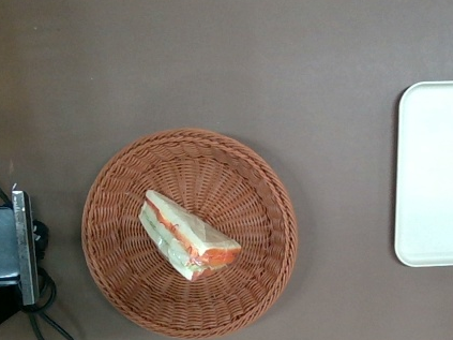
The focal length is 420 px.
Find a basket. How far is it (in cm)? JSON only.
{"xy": [210, 174], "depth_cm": 58.6}
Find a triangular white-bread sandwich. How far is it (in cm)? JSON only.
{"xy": [210, 249], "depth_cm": 49.7}
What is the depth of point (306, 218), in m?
0.62
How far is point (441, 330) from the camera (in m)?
0.66
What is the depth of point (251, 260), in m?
0.62
